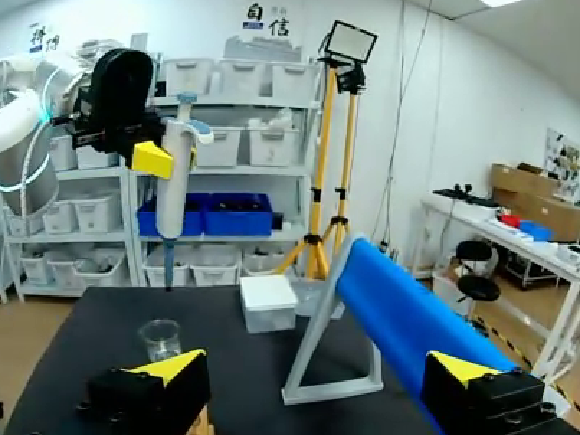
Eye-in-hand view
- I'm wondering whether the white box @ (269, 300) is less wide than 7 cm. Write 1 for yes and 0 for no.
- 0
